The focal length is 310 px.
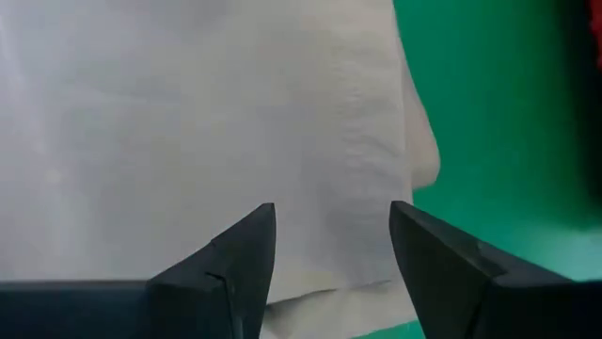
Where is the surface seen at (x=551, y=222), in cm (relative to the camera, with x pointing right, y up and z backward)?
(20.2, -4.2, -24.3)

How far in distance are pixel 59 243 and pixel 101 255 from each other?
0.069 ft

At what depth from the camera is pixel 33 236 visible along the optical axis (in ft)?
0.509

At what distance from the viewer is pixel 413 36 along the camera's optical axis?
237 millimetres

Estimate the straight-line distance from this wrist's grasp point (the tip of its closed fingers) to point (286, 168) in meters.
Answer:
0.089

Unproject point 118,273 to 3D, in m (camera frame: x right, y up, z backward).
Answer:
(-0.098, -0.055, -0.163)

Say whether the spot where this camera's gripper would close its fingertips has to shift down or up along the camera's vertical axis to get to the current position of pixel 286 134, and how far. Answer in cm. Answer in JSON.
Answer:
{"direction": "up", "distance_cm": 4.2}

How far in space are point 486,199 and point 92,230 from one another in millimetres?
263

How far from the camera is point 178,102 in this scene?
18.1cm

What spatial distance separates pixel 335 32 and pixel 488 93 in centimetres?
13.9

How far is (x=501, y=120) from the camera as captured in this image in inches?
9.61

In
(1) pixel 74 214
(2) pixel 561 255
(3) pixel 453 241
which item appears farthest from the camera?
(2) pixel 561 255

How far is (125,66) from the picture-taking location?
0.174 metres

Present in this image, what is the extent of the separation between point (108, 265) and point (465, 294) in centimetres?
17.1

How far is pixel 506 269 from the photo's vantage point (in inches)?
2.37

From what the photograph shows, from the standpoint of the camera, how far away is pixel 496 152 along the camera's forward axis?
240mm

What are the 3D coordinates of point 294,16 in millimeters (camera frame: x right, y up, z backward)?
(-4, 100, -197)

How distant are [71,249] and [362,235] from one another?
16.4 centimetres

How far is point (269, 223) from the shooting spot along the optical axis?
3.82 inches

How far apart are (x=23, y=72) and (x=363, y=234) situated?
21.3 cm

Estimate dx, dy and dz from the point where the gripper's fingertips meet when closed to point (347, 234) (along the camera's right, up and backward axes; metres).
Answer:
(0.019, -0.022, -0.085)

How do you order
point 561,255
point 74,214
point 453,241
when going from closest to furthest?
1. point 453,241
2. point 74,214
3. point 561,255

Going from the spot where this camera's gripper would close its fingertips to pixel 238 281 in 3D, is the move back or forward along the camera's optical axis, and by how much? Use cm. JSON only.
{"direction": "back", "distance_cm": 4.1}

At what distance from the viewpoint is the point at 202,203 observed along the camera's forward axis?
0.583 ft

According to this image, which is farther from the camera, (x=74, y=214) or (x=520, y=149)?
(x=520, y=149)

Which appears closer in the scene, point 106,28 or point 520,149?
point 106,28

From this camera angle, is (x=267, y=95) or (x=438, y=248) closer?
(x=438, y=248)
